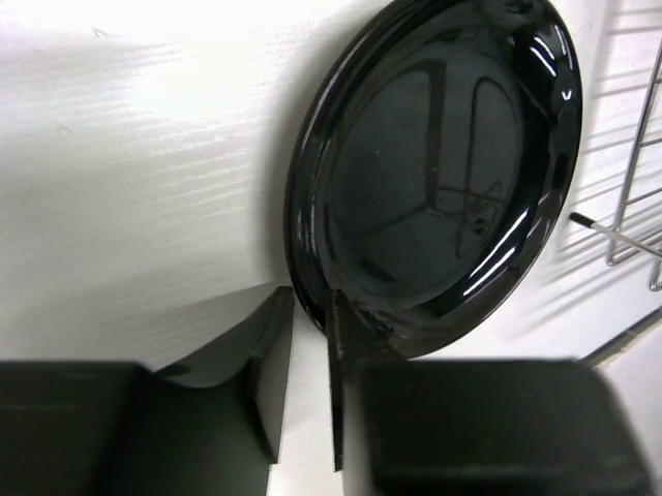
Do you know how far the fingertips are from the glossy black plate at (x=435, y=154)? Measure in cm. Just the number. 7.6
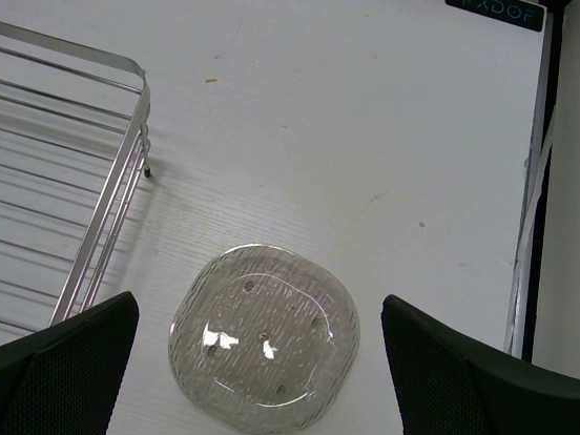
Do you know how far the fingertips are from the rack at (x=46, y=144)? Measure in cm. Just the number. 32.6
